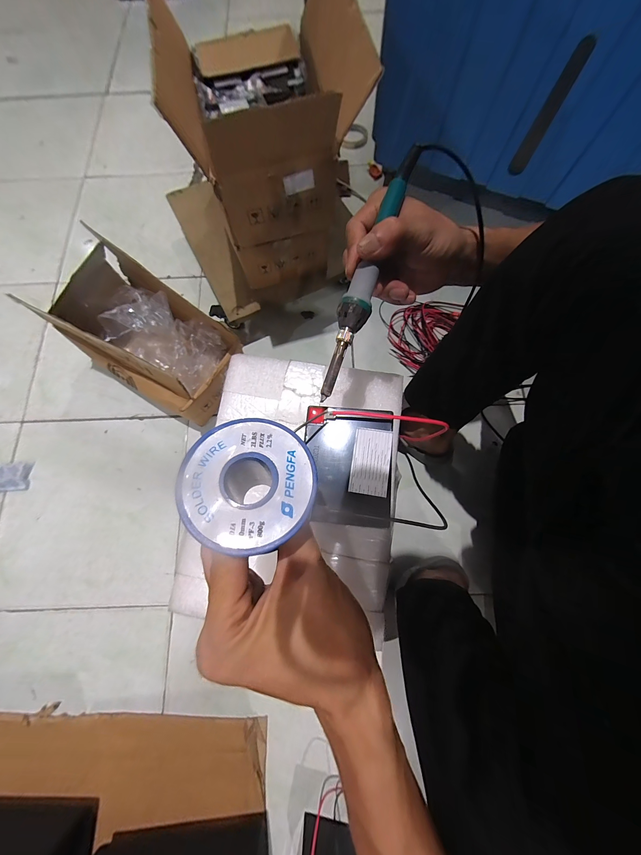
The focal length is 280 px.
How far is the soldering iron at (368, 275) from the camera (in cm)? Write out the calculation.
Edges: (421, 149), (321, 391)
Physical span across the line of sight: about 20.0 cm
Span in pixels = sqrt((421 - 321)^2 + (391 - 149)^2) = 262 px
Distance from the camera = focal length * physical span / span in pixels = 280 * 20.0 / 262 = 21.4 cm
